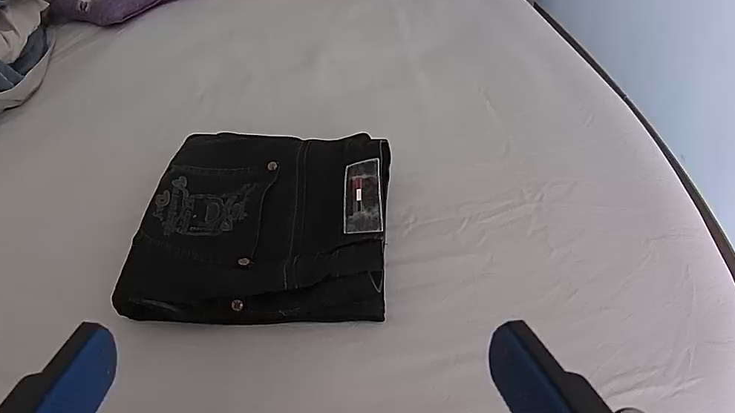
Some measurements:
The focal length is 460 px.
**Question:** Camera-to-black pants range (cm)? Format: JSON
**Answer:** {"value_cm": 44.5}

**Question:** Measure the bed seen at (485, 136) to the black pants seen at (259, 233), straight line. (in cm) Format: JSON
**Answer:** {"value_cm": 30.8}

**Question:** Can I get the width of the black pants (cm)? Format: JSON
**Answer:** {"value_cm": 25.5}

